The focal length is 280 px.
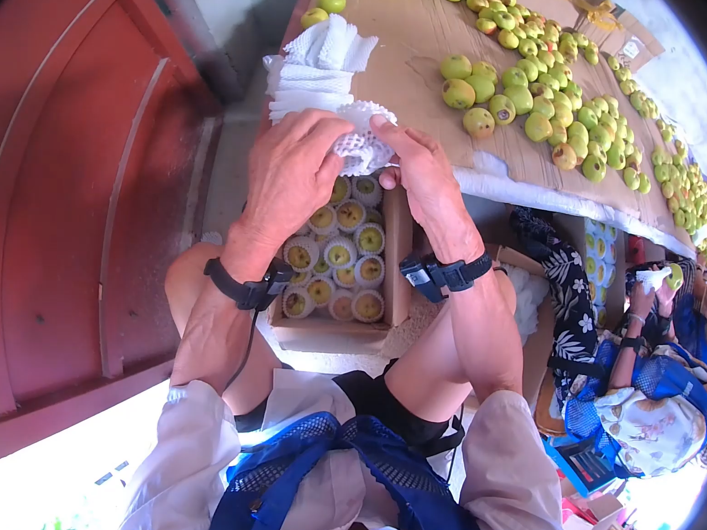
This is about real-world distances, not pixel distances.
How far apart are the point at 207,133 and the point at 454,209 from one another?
0.875 metres

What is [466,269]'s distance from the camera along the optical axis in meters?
0.284

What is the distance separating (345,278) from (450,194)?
0.488m

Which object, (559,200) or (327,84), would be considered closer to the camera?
(327,84)

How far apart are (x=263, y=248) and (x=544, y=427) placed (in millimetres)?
876

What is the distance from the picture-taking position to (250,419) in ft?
1.270

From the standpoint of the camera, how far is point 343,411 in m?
0.449

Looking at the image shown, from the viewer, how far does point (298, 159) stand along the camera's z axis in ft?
0.760

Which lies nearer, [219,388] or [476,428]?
[476,428]

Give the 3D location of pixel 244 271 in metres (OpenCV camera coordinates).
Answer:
(-0.110, 0.006, 0.271)

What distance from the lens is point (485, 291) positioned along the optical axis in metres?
0.291

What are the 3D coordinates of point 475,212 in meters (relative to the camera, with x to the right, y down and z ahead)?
(0.393, -0.169, 0.828)

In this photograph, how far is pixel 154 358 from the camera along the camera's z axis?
558 millimetres

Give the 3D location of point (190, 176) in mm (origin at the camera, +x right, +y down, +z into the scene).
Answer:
(-512, -287, 752)

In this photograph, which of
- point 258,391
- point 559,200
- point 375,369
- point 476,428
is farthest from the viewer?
point 375,369

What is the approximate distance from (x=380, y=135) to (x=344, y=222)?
1.389 ft

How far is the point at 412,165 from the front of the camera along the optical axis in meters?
0.254

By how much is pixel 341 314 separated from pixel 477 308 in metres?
0.440

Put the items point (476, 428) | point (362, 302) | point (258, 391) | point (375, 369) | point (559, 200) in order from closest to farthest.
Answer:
1. point (476, 428)
2. point (258, 391)
3. point (559, 200)
4. point (362, 302)
5. point (375, 369)

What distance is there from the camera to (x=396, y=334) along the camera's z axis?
0.809 metres

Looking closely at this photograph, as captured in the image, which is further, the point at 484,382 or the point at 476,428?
the point at 484,382

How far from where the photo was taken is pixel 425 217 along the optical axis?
0.943 ft

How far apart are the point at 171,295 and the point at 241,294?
5.05 inches
